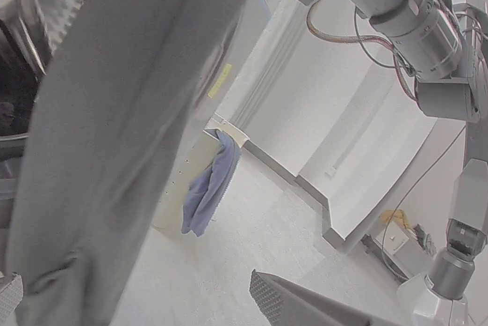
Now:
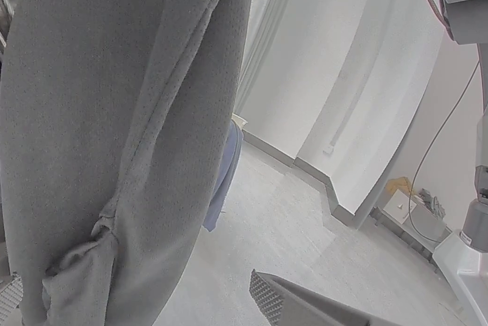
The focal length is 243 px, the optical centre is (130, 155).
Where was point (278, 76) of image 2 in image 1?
[291, 93]
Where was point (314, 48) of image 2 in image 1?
[330, 71]
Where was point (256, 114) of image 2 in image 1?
[264, 127]
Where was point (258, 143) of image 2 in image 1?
[262, 155]
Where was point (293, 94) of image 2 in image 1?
[303, 113]
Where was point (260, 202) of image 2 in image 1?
[253, 215]
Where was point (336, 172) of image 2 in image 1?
[334, 195]
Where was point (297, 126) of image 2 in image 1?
[303, 145]
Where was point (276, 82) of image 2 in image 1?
[288, 99]
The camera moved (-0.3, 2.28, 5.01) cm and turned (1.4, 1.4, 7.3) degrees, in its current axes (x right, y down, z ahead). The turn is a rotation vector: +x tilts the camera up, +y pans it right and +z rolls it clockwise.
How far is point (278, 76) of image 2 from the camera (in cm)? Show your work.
In image 1: (291, 93)
Lens distortion: too large to triangulate
Depth by eye: about 190.7 cm
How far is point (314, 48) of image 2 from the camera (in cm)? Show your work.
In image 1: (330, 71)
Lens distortion: too large to triangulate
Depth by eye: about 166.4 cm
